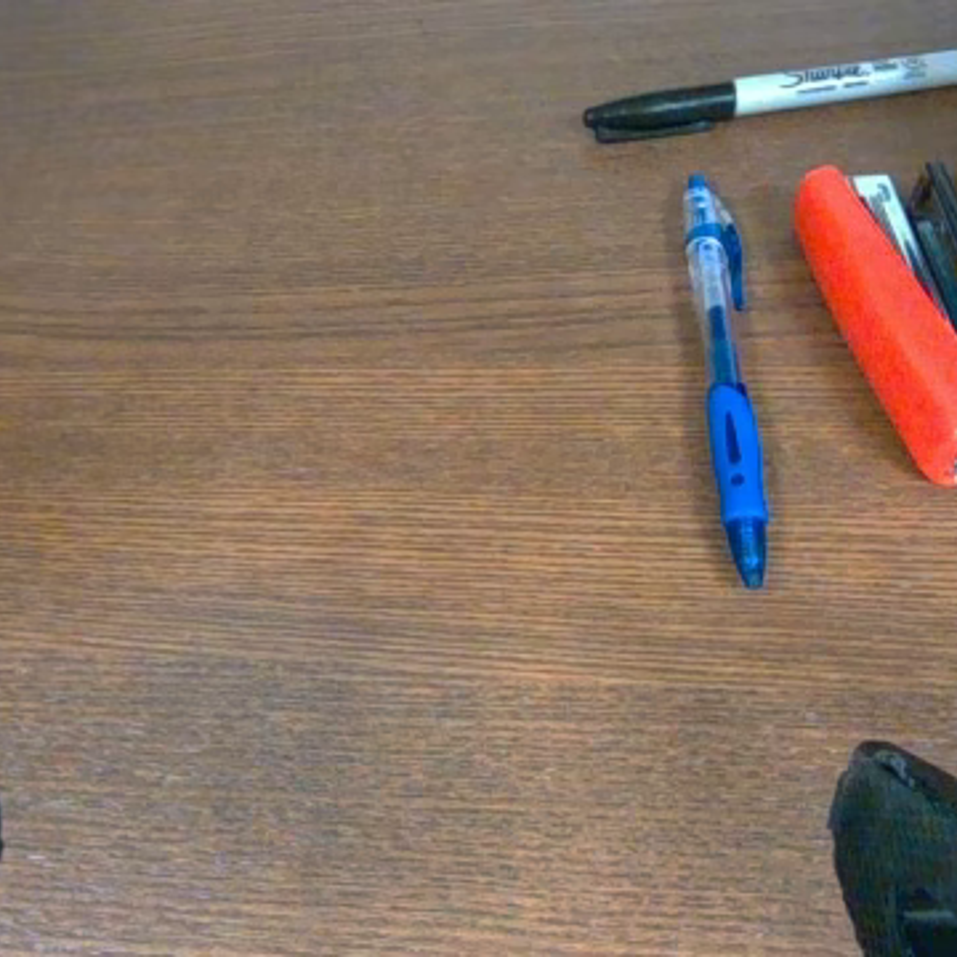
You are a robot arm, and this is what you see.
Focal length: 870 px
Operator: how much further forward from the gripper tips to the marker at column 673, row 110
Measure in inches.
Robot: about 9.9 inches
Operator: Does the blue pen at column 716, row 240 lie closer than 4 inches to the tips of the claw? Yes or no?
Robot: no
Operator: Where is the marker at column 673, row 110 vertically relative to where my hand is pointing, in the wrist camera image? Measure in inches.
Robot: up 2.2 inches
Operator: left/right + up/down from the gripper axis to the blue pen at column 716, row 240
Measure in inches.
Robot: right 3.5 inches, up 0.9 inches
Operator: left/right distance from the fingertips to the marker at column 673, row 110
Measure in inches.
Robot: right 3.4 inches
